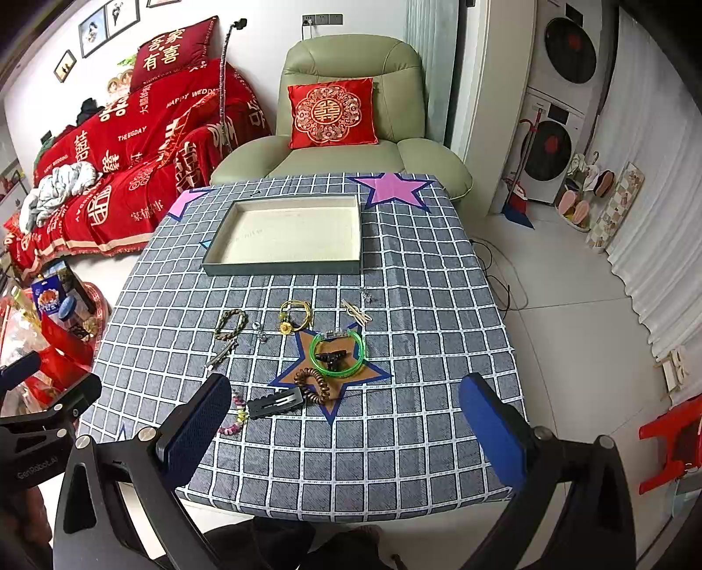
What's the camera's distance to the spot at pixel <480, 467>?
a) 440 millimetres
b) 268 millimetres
b)
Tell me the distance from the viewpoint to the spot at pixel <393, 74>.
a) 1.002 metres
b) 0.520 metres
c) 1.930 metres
a)
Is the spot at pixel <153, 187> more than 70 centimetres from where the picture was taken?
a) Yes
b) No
a)
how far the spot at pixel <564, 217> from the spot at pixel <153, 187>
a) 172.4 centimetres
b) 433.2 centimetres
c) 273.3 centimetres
c)
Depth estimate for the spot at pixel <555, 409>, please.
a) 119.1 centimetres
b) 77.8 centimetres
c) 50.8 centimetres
b)
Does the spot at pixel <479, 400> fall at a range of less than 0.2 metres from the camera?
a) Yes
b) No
a)
